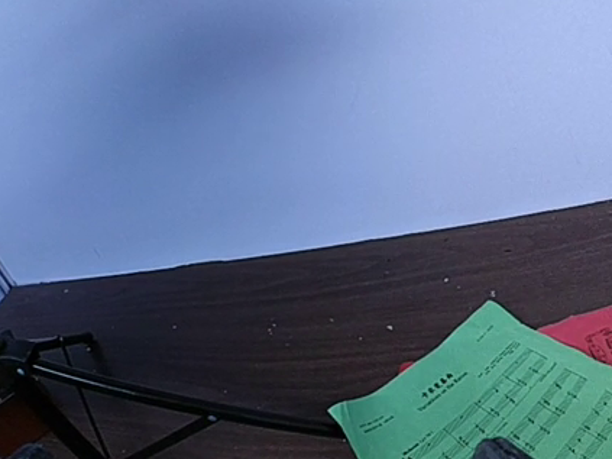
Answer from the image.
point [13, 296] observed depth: 84.1 centimetres.
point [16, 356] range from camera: 31.4 centimetres.
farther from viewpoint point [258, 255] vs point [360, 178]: Point [258, 255].
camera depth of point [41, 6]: 55.3 centimetres.
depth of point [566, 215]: 53.9 centimetres.
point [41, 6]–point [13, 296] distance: 56.9 centimetres.
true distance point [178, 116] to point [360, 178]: 24.5 centimetres.
